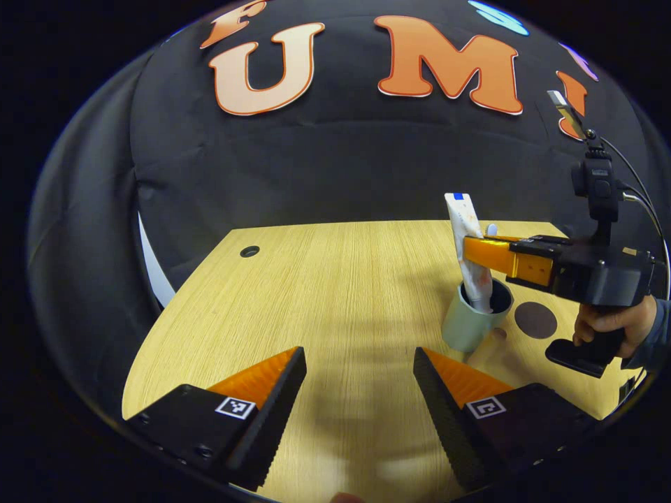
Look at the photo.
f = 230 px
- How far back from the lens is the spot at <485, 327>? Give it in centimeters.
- 24.0 centimeters
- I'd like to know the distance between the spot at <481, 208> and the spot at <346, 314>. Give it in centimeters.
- 58.4 centimeters
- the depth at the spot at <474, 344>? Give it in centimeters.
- 26.5 centimeters
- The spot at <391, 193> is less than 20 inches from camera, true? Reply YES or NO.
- NO
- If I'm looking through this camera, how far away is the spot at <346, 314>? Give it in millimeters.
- 400 millimeters
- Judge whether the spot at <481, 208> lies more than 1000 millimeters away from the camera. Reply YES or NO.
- NO
